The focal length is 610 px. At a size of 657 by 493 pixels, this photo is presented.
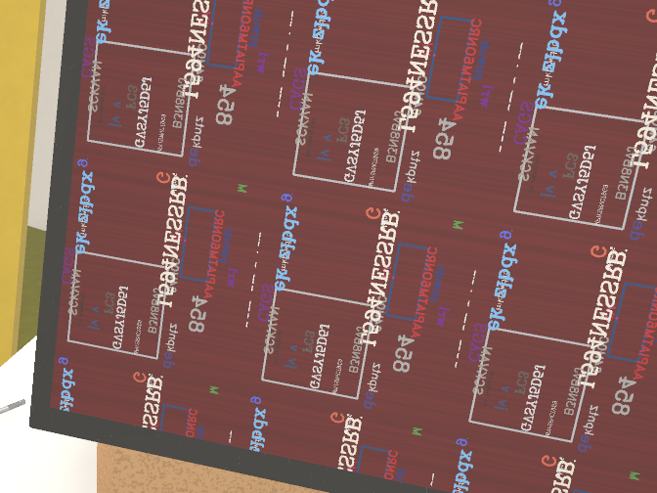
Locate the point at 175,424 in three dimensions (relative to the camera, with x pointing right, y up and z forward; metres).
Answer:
(-0.064, -0.074, 0.253)

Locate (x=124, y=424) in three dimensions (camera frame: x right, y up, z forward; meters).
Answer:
(-0.086, -0.075, 0.255)

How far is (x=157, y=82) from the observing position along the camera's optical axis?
0.233 m

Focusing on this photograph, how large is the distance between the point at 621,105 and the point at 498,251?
2.62 inches

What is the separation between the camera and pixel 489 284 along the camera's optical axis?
23.2 cm

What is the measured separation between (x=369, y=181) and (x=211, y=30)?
0.082 meters

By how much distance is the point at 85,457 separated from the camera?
475 millimetres

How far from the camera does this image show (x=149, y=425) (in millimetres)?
254

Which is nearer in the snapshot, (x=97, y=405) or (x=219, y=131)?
(x=219, y=131)

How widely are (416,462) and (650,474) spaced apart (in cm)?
8.8

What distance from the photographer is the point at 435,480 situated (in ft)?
0.804

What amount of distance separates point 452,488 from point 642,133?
0.498 feet

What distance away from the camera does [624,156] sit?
0.221 metres

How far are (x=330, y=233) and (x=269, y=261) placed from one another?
2.7cm

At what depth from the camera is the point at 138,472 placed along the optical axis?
312 millimetres

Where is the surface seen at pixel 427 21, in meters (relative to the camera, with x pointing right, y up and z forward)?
(0.036, 0.081, 0.221)

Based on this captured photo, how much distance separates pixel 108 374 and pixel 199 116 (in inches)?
4.45

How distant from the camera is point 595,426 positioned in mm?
236

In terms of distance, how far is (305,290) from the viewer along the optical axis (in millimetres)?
239
